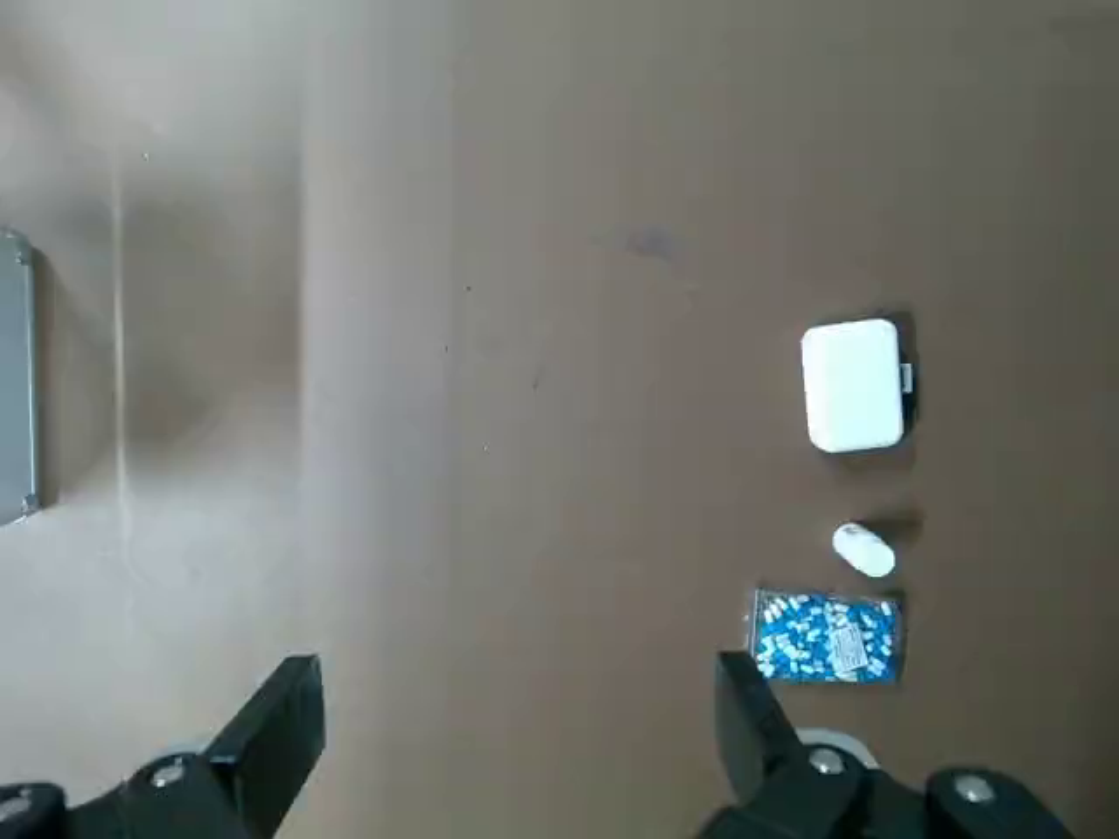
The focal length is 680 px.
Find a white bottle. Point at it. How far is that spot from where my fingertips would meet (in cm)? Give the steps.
Where the fingertips would meet: at (524, 659), depth ≈ 15.6 cm
White bottle: at (868, 554), depth ≈ 56.7 cm
Forward = object depth - fingertip depth = 56.7 - 15.6 = 41.1 cm
Right of the fingertips ≈ 26.6 cm
Down from the fingertips ≈ 5.7 cm
Straight-line distance = sqrt(forward^2 + right^2 + down^2) = sqrt(41.1^2 + 26.6^2 + 5.7^2) = 49.3 cm
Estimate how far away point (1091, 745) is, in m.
0.633
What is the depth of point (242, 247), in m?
0.586
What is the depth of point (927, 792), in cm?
9.7
